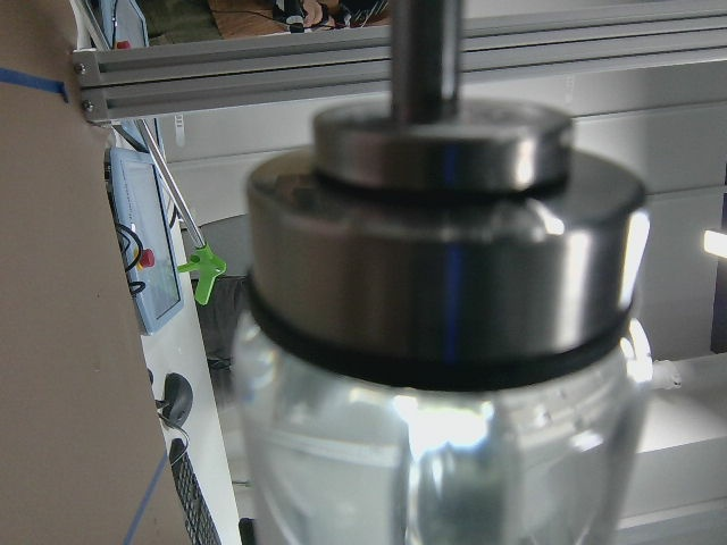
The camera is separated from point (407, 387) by 0.141 metres.
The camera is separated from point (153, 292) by 0.869 metres.
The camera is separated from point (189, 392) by 0.982 metres.
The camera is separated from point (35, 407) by 0.360 metres.
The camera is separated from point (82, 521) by 0.401 metres.
